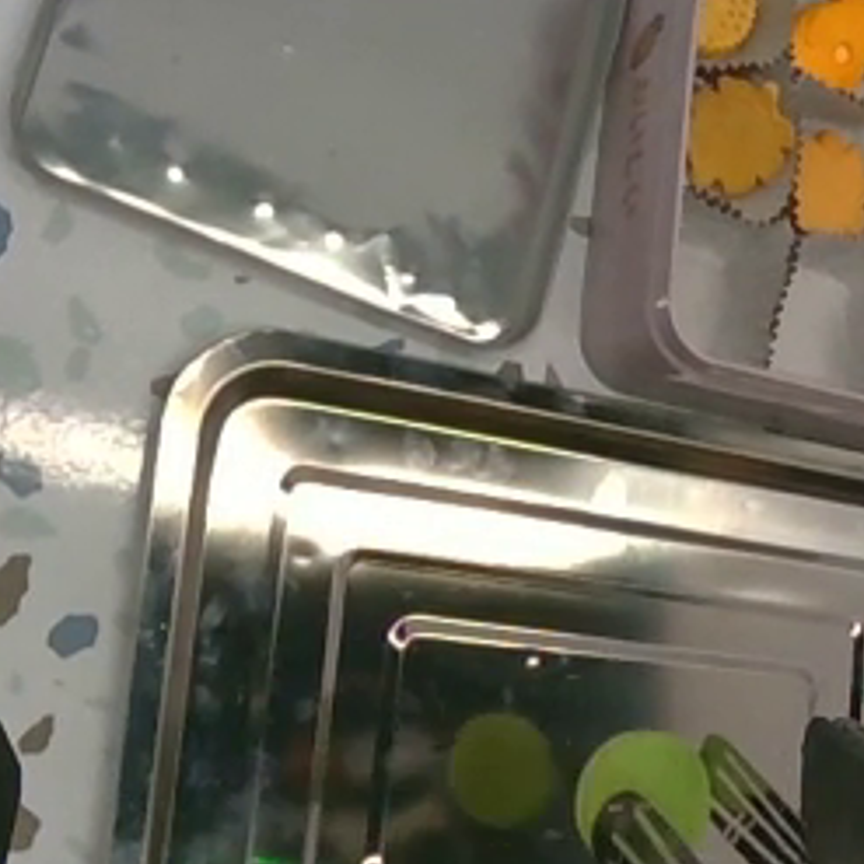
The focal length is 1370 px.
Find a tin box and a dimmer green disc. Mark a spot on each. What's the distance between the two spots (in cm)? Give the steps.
Tin box: pixel (659, 127), depth ≈ 46.4 cm
Dimmer green disc: pixel (505, 774), depth ≈ 46.5 cm
Gap in the image plane ≈ 22.6 cm
Depth gap = 46.5 − 46.4 = 0.1 cm
Distance = √(gap in the image plane² + depth gap²) = √(22.6² + 0.1²) = 22.6 cm
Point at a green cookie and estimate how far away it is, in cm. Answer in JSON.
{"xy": [645, 788], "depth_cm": 48.9}
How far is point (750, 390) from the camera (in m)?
0.468
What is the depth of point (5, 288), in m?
0.407
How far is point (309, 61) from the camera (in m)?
0.454
